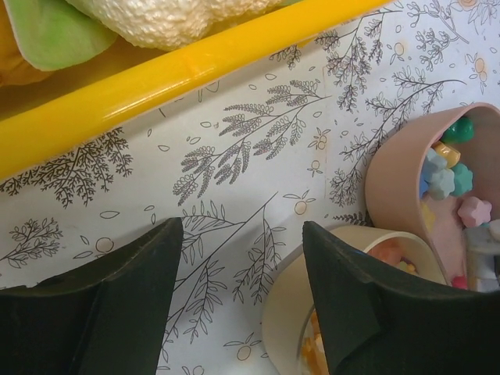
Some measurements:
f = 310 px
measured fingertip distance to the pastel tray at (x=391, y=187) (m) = 0.095
